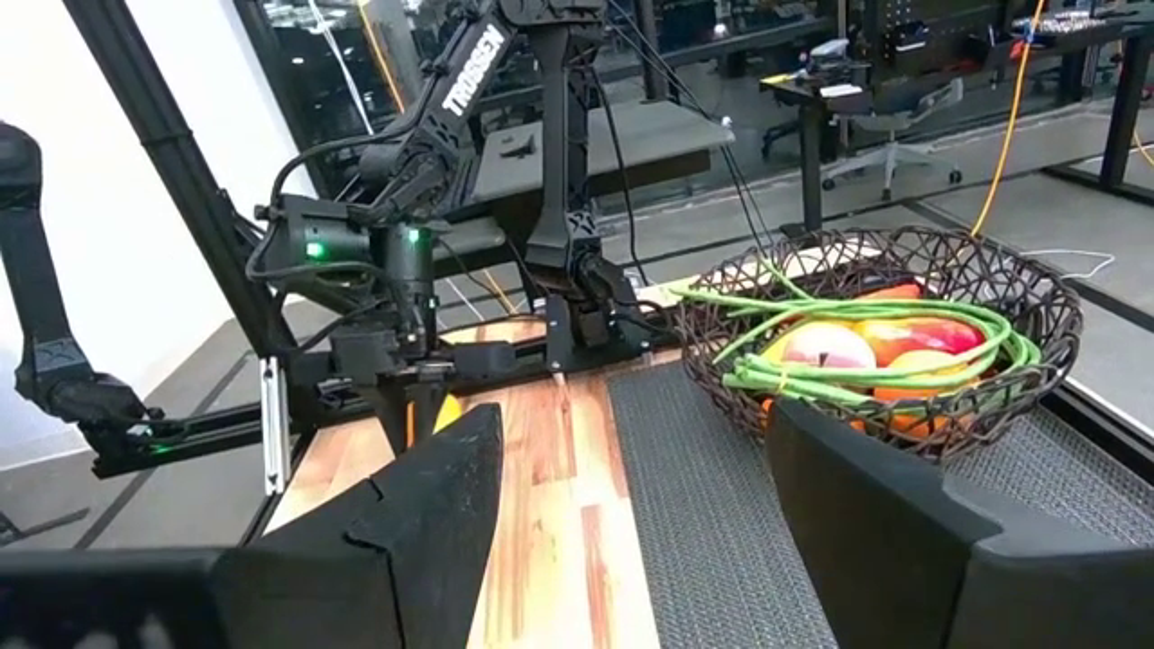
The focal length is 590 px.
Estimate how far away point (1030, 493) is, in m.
0.422
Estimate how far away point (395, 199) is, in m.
0.461
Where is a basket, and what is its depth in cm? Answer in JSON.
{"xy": [970, 271], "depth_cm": 58.2}
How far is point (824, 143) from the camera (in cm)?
357.0
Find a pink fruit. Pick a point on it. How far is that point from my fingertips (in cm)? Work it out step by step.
Where the fingertips would meet: at (644, 424), depth ≈ 10.9 cm
Pink fruit: at (823, 345), depth ≈ 50.4 cm
Ahead = object depth - fingertip depth = 50.4 - 10.9 = 39.5 cm
Right of the fingertips ≈ 19.2 cm
Down from the fingertips ≈ -0.1 cm
Total distance = sqrt(ahead^2 + right^2 + down^2) = sqrt(39.5^2 + 19.2^2 + (-0.1)^2) = 43.9 cm
